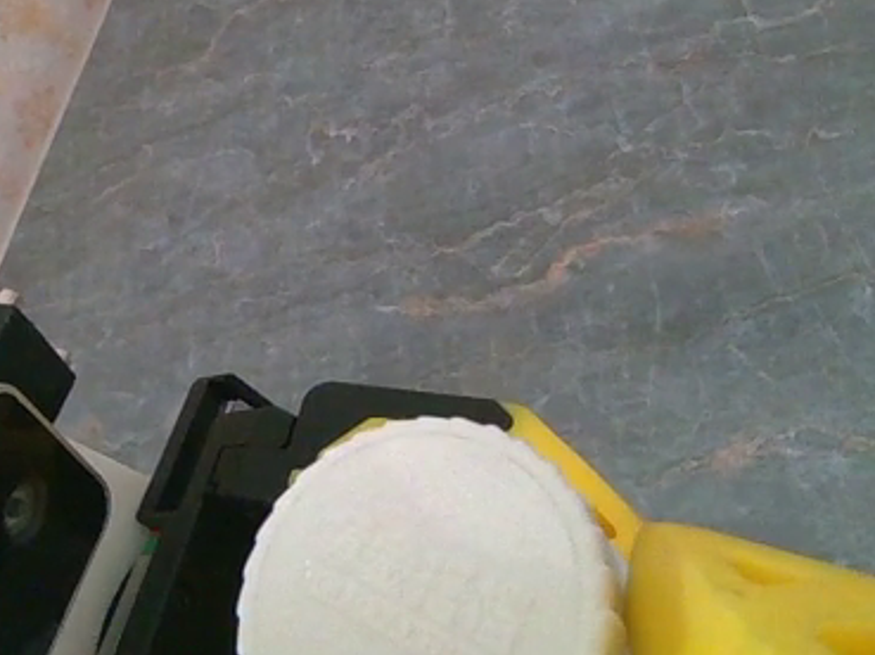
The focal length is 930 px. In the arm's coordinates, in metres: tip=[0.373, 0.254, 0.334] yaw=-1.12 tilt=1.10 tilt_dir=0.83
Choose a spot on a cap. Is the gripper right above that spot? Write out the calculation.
Cap: at (435, 608)
Going straight down, the gripper lands at: (313, 570)
Gap right in the picture ≈ 0.012 m
Gap up in the picture ≈ -0.003 m
Picture right, in the arm's axes = (cos(yaw), sin(yaw)) = (cos(-1.12), sin(-1.12)) = (0.436, -0.900)
Picture up, in the arm's axes = (-sin(yaw), cos(yaw)) = (0.900, 0.436)
Move = gap right · picture right + gap up · picture up = 0.012 · (0.436, -0.900) + (-0.003) · (0.900, 0.436) = (0.003, -0.012) m
Goal = tip + move = (0.373, 0.254) + (0.003, -0.012) = (0.376, 0.242) m
Distance to move = √(0.003² + (-0.012)²) = 0.012 m
Lined up (within 0.02 m)? 0.012 < 0.02, so yes
